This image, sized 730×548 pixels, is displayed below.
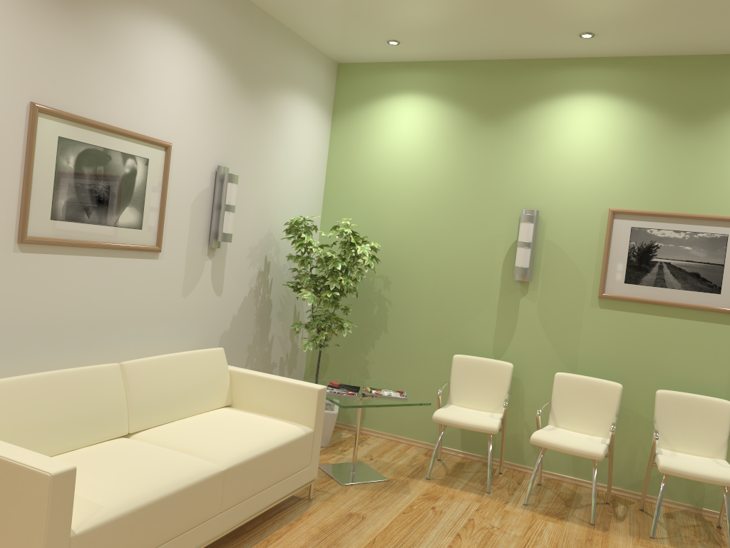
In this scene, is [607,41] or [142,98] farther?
[607,41]

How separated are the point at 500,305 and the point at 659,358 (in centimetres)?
125

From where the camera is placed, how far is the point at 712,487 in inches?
181

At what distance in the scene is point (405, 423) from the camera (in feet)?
18.3

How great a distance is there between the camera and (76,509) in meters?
2.45

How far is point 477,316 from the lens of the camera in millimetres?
5319

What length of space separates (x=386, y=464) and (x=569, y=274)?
2.08 meters

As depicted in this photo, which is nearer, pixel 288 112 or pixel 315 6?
pixel 315 6

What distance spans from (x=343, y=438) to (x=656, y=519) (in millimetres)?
2512

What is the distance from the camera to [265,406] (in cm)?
415

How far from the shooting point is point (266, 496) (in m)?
3.54

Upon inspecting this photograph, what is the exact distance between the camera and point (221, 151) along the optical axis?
14.7ft

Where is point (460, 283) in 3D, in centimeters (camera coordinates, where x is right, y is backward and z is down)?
(81, -538, 8)

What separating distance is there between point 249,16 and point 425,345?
9.80 feet

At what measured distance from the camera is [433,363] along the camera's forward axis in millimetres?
5469

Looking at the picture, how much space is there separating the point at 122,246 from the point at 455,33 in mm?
2892

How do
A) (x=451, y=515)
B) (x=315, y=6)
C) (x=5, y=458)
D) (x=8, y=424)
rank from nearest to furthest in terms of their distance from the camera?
1. (x=5, y=458)
2. (x=8, y=424)
3. (x=451, y=515)
4. (x=315, y=6)

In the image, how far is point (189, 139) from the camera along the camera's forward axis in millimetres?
4178

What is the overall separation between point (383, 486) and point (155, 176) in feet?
8.54

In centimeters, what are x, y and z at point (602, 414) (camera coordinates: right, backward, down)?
(174, -465, 103)

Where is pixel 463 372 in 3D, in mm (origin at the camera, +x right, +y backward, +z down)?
(805, -5153, 805)

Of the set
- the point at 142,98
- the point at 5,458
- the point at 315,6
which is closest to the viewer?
the point at 5,458

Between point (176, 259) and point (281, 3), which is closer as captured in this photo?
point (176, 259)
